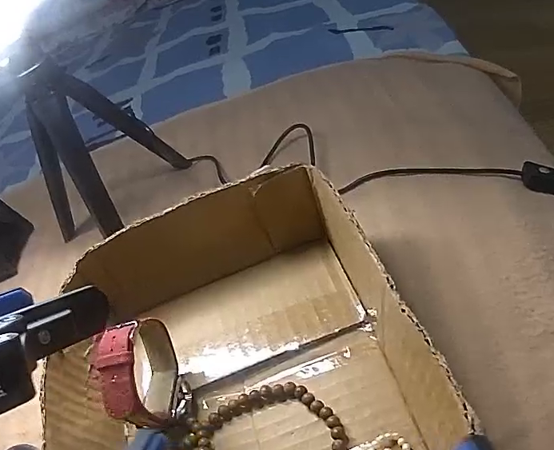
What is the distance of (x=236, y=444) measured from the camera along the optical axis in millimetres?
233

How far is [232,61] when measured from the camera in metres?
0.61

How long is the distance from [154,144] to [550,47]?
3.615 feet

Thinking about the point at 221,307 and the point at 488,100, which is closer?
the point at 221,307

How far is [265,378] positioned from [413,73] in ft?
1.11

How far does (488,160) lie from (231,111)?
0.841ft

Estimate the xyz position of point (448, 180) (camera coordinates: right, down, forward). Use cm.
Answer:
(12.0, -3.4, 33.4)

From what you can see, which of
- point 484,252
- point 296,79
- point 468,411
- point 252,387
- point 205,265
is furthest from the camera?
point 296,79

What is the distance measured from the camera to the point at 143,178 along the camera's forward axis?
453 mm

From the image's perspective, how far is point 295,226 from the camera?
0.31m

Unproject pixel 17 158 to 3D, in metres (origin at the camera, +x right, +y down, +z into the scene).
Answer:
(-0.375, -0.109, 0.641)

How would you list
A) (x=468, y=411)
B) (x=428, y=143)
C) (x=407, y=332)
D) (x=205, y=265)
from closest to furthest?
(x=468, y=411), (x=407, y=332), (x=205, y=265), (x=428, y=143)

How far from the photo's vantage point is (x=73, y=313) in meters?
0.17

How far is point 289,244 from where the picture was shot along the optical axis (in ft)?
1.04

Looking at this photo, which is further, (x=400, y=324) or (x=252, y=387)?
(x=252, y=387)

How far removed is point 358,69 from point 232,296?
0.29m

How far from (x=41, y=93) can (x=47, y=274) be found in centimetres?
16.6

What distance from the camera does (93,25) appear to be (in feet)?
3.22

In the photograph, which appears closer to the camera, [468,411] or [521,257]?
[468,411]

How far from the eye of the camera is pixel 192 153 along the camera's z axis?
455 millimetres

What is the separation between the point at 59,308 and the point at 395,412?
160mm

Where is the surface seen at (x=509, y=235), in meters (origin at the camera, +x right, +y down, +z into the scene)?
(0.145, 0.003, 0.285)

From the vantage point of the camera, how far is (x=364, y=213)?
13.05 inches
